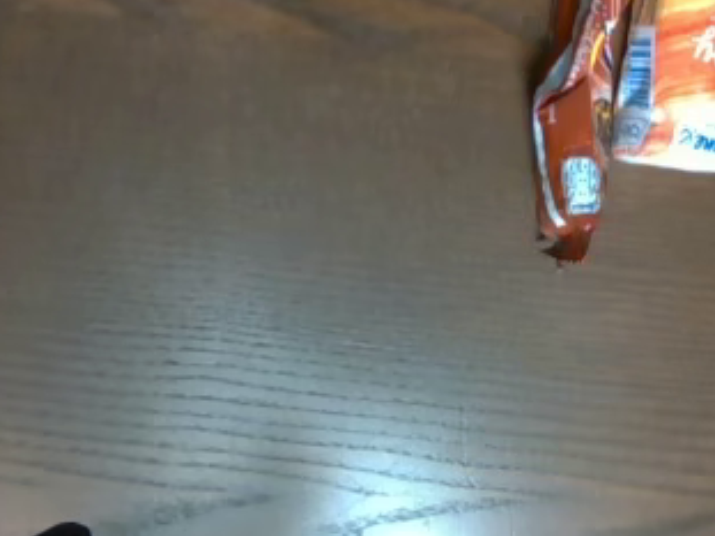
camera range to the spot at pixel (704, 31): 24.8 cm
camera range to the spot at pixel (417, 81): 28.3 cm
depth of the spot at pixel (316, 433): 30.8 cm
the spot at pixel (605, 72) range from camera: 25.1 cm
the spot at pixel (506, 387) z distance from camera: 30.5 cm
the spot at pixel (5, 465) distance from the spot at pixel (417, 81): 21.9 cm
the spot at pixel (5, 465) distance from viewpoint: 30.9 cm
